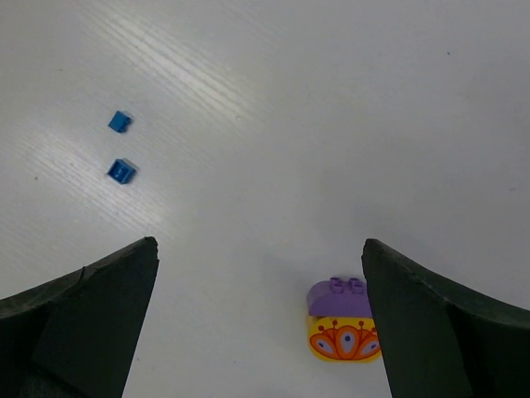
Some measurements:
To be horizontally centred in the photo, the tiny blue lego near (121, 170) would need to move right.
Considering only the image's vertical axis, the way the tiny blue lego near (121, 170) lies from the joined purple studded plastic block near (335, 296) is up.
Side of the gripper the joined purple studded plastic block near (335, 296) is on (as seen in the image): right
